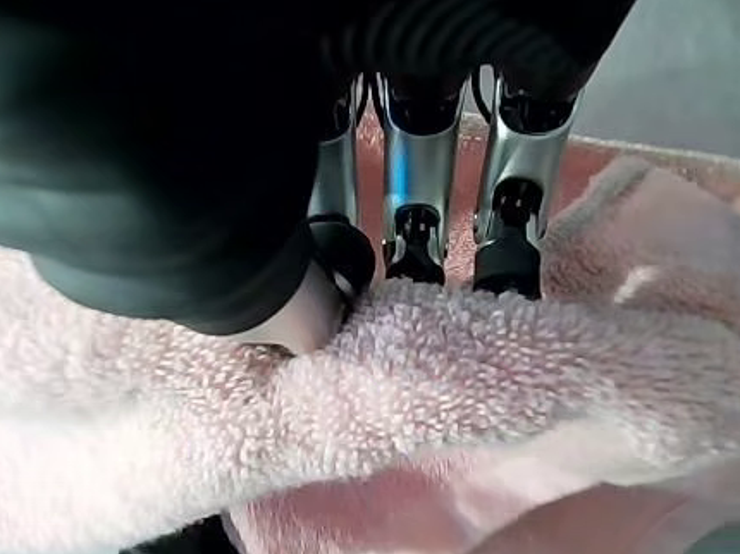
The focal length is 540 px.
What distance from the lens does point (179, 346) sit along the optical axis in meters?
0.11

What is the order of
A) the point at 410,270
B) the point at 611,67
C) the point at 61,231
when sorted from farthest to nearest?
1. the point at 611,67
2. the point at 410,270
3. the point at 61,231

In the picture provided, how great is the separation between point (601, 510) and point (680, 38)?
18.8 cm

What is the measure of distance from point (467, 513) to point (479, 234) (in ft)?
0.23

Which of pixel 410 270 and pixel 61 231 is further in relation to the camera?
pixel 410 270

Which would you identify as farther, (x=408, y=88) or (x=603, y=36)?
(x=408, y=88)

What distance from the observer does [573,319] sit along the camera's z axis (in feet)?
0.35

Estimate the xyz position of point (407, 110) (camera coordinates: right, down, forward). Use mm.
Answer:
(8, -35, 123)

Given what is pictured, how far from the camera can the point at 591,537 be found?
21.1 centimetres

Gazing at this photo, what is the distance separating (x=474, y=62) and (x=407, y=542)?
0.376 ft

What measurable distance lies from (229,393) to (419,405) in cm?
3.9

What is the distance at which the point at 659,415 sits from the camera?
0.336ft

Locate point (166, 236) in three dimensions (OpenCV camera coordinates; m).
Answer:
(-0.024, -0.005, 0.064)

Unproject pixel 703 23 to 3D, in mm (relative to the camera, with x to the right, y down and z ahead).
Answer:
(128, -96, 224)

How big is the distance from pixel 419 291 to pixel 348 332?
0.058ft

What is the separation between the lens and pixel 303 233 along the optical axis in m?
0.09

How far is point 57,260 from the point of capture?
2.64 inches

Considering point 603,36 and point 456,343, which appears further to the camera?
point 456,343

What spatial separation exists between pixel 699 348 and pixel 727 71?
178mm

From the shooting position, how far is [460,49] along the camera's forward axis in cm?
8.0

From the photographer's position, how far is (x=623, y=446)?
105 millimetres

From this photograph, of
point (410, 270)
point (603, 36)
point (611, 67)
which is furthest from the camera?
point (611, 67)

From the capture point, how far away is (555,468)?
0.11 metres
